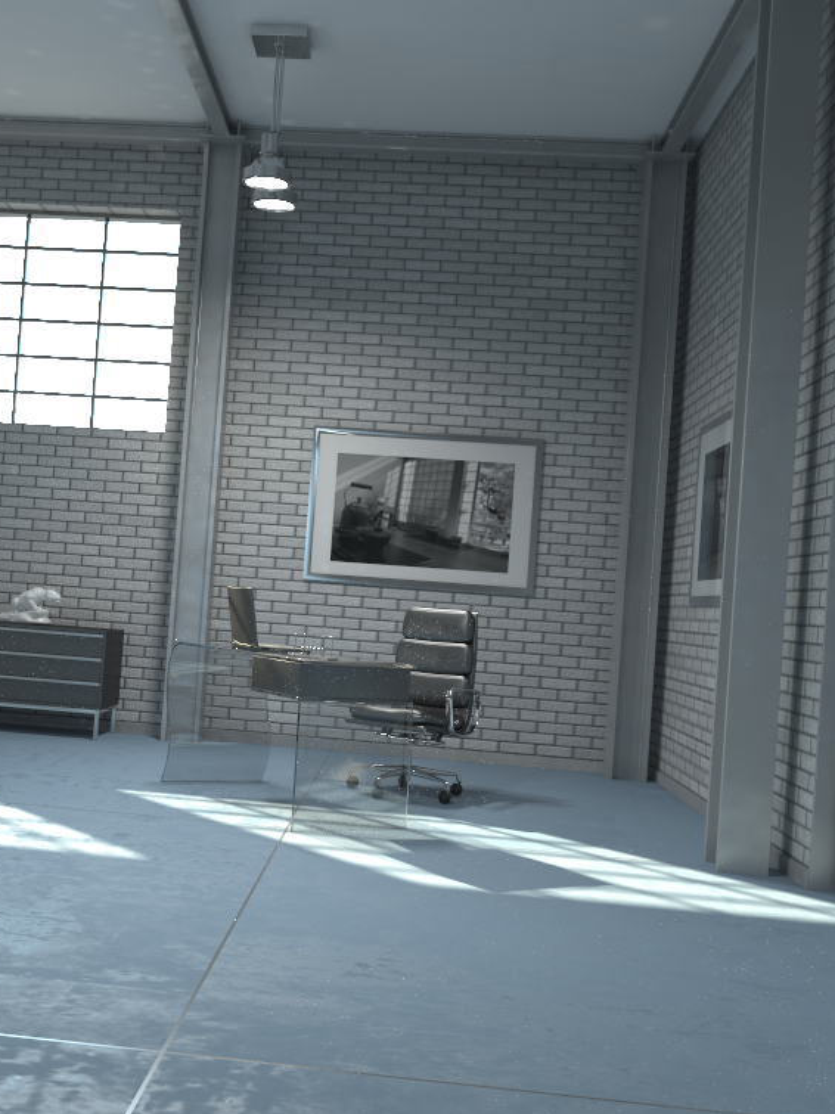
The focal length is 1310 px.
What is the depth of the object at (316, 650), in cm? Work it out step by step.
Opposite edges: (287, 656), (339, 656)
Physical span: about 22.9 cm
Span in pixels = 339 - 287 = 52 px
Distance = focal length * physical span / span in pixels = 1310 * 22.9 / 52 = 576.9 cm
